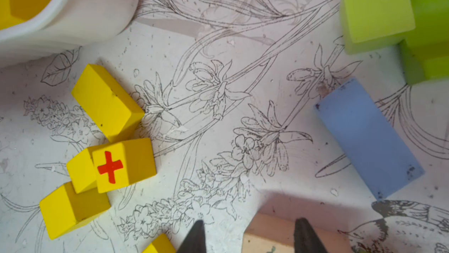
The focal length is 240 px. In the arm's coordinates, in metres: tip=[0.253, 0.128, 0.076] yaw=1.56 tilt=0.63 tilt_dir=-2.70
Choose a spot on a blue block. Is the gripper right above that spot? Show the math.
Blue block: pixel (386, 165)
Where the gripper would land: (282, 188)
Error right in the image: about 0.061 m
Error up in the image: about 0.020 m
Image right, in the arm's axes = (cos(yaw), sin(yaw)) = (cos(1.56), sin(1.56)) = (0.011, 1.000)
Image up, in the arm's axes = (-sin(yaw), cos(yaw)) = (-1.000, 0.011)
Move = error right * image right + error up * image up = 0.061 * (0.011, 1.000) + 0.020 * (-1.000, 0.011) = (-0.019, 0.061) m
Goal = tip + move = (0.253, 0.128) + (-0.019, 0.061) = (0.234, 0.189) m
Distance to move = sqrt((-0.019)^2 + 0.061^2) = 0.064 m
Lined up (within 0.02 m)? 0.064 >= 0.02, so no
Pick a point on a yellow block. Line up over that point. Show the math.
Yellow block: pixel (11, 0)
Where the gripper would land: (282, 188)
Error right in the image: about -0.167 m
Error up in the image: about 0.114 m
Image right, in the arm's axes = (cos(yaw), sin(yaw)) = (cos(1.56), sin(1.56)) = (0.011, 1.000)
Image up, in the arm's axes = (-sin(yaw), cos(yaw)) = (-1.000, 0.011)
Move = error right * image right + error up * image up = -0.167 * (0.011, 1.000) + 0.114 * (-1.000, 0.011) = (-0.116, -0.166) m
Goal = tip + move = (0.253, 0.128) + (-0.116, -0.166) = (0.137, -0.038) m
Distance to move = sqrt((-0.116)^2 + (-0.166)^2) = 0.203 m
Lined up before moving (within 0.02 m)? 0.203 >= 0.02, so no
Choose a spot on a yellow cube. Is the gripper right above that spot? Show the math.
Yellow cube: pixel (69, 209)
Where the gripper would land: (282, 188)
Error right in the image: about -0.151 m
Error up in the image: about -0.019 m
Image right, in the arm's axes = (cos(yaw), sin(yaw)) = (cos(1.56), sin(1.56)) = (0.011, 1.000)
Image up, in the arm's axes = (-sin(yaw), cos(yaw)) = (-1.000, 0.011)
Move = error right * image right + error up * image up = -0.151 * (0.011, 1.000) + (-0.019) * (-1.000, 0.011) = (0.017, -0.151) m
Goal = tip + move = (0.253, 0.128) + (0.017, -0.151) = (0.270, -0.023) m
Distance to move = sqrt(0.017^2 + (-0.151)^2) = 0.152 m
Lined up (within 0.02 m)? 0.152 >= 0.02, so no
